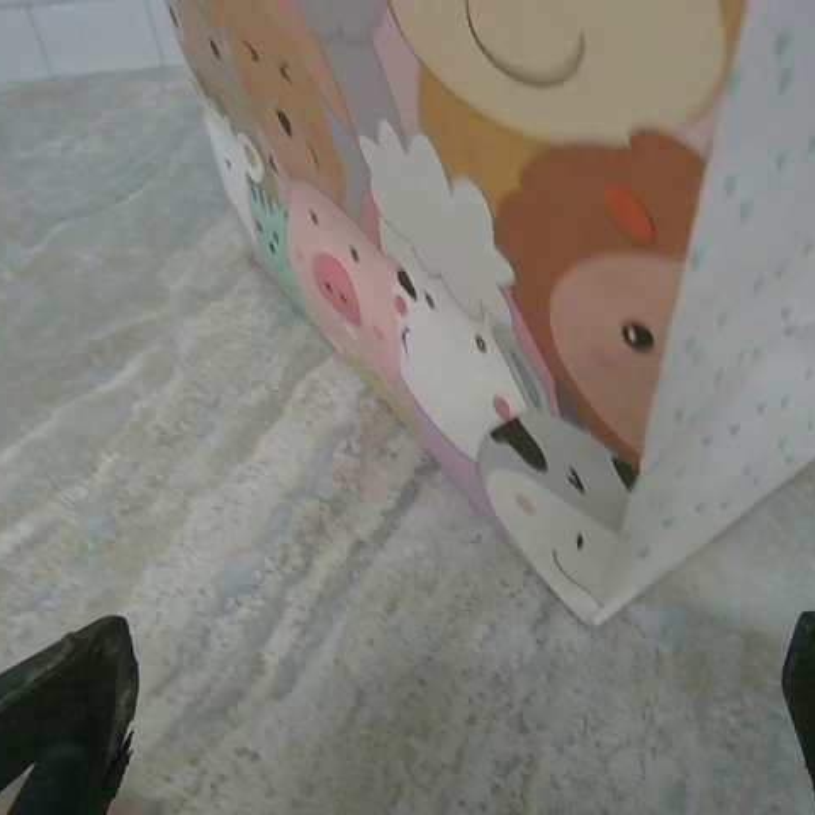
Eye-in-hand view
### Is the bag at [578, 255] further left than the gripper is? Return a boolean.
False

### What's the along-axis gap between the gripper tips and the bag at [578, 255]? Report lengths in inches.
1 inch.

### how far is the bag at [578, 255] off the gripper line vertically in the hand cam
Report lengths in inches.
Up: 2 inches.

